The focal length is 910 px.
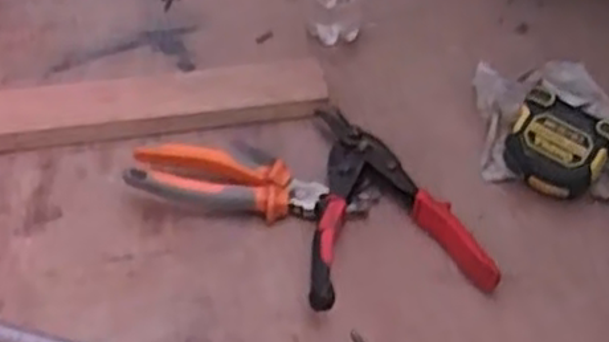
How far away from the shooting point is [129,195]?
76.5 cm

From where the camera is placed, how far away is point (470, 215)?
2.438ft

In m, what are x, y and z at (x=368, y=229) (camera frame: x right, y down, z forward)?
(0.051, 0.047, 0.725)

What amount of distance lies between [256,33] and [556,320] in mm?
437

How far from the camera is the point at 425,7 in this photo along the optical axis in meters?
0.94

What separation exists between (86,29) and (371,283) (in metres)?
0.44

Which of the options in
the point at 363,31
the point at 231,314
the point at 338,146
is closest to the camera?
the point at 231,314

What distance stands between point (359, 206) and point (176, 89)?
21.1cm

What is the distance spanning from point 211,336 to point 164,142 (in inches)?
8.84

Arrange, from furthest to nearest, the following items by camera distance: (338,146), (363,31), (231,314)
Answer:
(363,31), (338,146), (231,314)

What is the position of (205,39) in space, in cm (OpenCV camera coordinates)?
(-9.7, -13.0, 92.3)

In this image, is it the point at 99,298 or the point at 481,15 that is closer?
the point at 99,298

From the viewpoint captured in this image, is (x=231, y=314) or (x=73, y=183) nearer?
(x=231, y=314)

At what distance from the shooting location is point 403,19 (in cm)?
92.6

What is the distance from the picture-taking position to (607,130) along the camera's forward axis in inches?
28.66

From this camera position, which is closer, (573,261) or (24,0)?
(573,261)

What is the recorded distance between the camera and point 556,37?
0.91 metres

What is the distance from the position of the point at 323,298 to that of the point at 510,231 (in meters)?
0.18

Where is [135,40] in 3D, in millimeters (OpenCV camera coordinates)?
(-165, -128, 923)

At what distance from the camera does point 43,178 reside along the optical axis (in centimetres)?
79.8

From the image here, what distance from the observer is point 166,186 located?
2.441 feet

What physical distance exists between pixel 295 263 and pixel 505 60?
32.1 centimetres

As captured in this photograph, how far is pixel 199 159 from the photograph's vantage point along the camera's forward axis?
0.77 m
